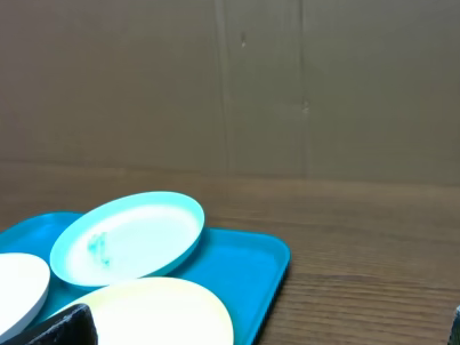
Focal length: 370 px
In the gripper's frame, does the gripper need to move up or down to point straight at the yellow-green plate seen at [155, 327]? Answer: down
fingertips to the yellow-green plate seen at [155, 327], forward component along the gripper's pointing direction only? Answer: 0.191 m
